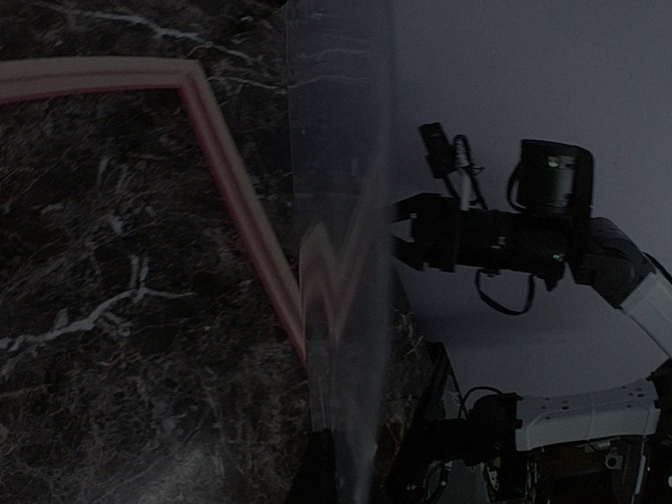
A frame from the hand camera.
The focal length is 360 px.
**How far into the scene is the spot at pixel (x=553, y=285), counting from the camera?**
around 29.9 cm

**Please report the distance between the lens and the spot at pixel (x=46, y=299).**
around 16.2 cm

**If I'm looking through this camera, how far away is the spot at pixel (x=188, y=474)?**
around 20.0 cm

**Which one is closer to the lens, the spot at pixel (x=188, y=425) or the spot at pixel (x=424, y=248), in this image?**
the spot at pixel (x=188, y=425)

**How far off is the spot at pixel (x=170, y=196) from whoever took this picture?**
around 25.7 cm

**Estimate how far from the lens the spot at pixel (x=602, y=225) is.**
around 27.9 cm

